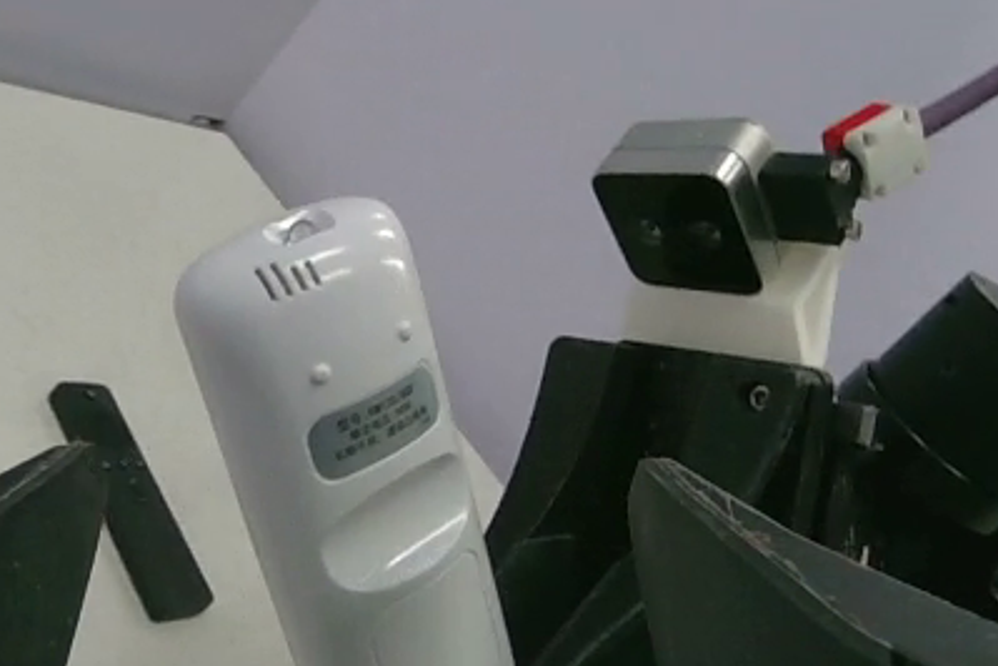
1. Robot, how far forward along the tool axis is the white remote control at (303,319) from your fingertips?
0.9 inches.
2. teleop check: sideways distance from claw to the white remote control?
0.4 inches to the left.
